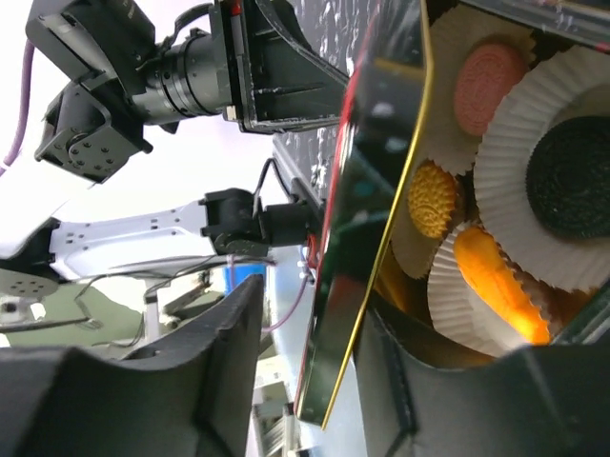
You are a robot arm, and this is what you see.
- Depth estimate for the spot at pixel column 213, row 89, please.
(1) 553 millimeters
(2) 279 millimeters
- 2
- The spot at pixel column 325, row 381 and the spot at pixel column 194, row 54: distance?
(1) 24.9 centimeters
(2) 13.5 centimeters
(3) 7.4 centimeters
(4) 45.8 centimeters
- 1
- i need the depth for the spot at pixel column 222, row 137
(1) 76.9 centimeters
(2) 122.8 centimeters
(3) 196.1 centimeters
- 1
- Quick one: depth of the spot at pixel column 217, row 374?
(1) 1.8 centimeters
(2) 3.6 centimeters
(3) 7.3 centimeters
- 3
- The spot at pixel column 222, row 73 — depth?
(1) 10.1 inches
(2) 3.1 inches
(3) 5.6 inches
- 1
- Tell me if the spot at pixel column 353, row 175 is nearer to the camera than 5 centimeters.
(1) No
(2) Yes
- 1
